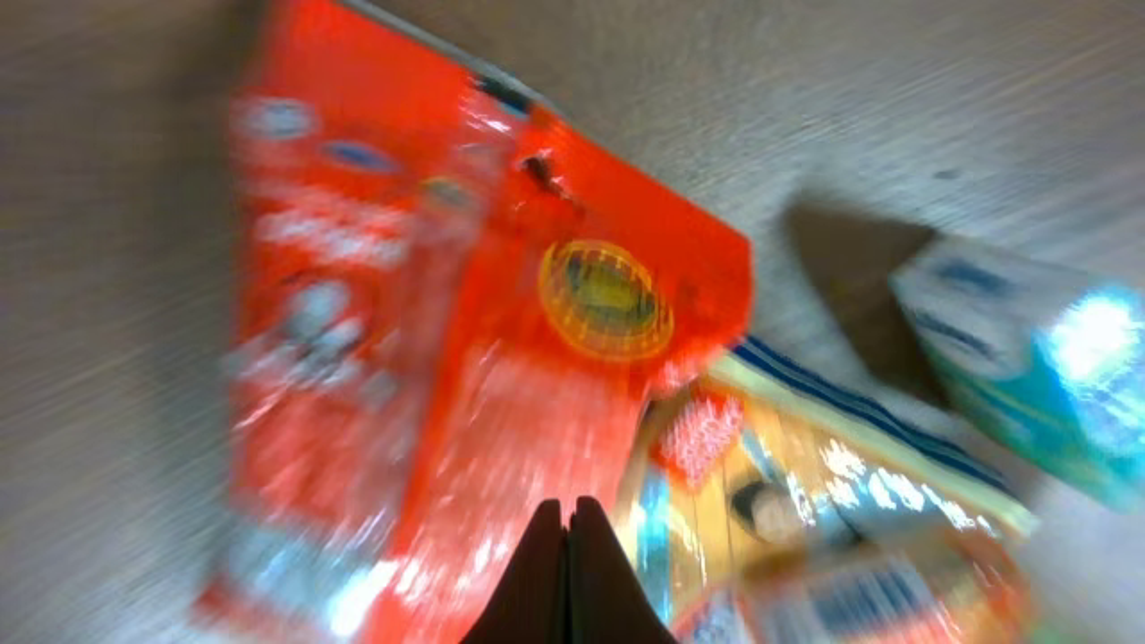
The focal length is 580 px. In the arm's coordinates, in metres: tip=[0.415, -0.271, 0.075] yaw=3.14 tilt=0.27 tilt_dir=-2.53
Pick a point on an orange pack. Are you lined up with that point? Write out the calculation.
Orange pack: at (494, 288)
Where the gripper would land: (531, 420)
Offset right in the image ~ -0.008 m
Offset up in the image ~ 0.030 m
Image right, in the arm's axes = (cos(yaw), sin(yaw)) = (cos(3.14), sin(3.14)) = (-1.000, 0.002)
Image up, in the arm's axes = (-sin(yaw), cos(yaw)) = (-0.002, -1.000)
Move = offset right * image right + offset up * image up = -0.008 * (-1.000, 0.002) + 0.030 * (-0.002, -1.000) = (0.008, -0.030) m
Goal = tip + move = (0.415, -0.271) + (0.008, -0.030) = (0.423, -0.301) m
Distance to move = sqrt(0.008**2 + (-0.030)**2) = 0.031 m
Lined up (within 0.02 m)? 0.031 >= 0.02, so no
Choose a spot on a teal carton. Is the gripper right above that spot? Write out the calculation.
Teal carton: at (1027, 328)
Where the gripper would land: (531, 420)
Offset right in the image ~ 0.129 m
Offset up in the image ~ 0.016 m
Image right, in the arm's axes = (cos(yaw), sin(yaw)) = (cos(3.14), sin(3.14)) = (-1.000, 0.002)
Image up, in the arm's axes = (-sin(yaw), cos(yaw)) = (-0.002, -1.000)
Move = offset right * image right + offset up * image up = 0.129 * (-1.000, 0.002) + 0.016 * (-0.002, -1.000) = (-0.129, -0.016) m
Goal = tip + move = (0.415, -0.271) + (-0.129, -0.016) = (0.286, -0.287) m
Distance to move = sqrt((-0.129)**2 + (-0.016)**2) = 0.130 m
Lined up (within 0.02 m)? 0.130 >= 0.02, so no
